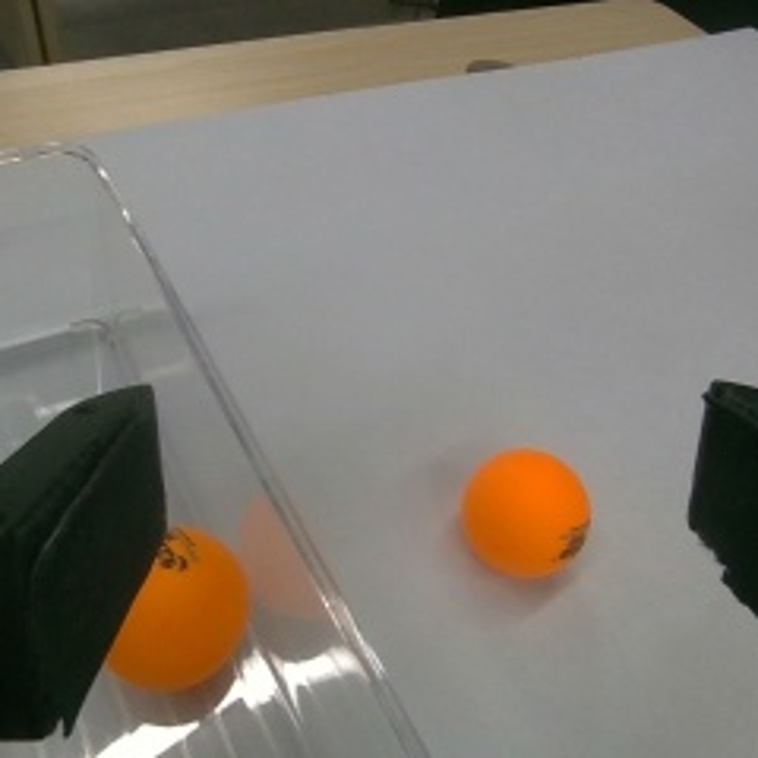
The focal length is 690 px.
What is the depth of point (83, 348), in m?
0.25
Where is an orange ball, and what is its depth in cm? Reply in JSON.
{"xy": [525, 500], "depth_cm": 20.4}
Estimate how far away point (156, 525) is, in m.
0.09
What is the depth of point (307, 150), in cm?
34.8
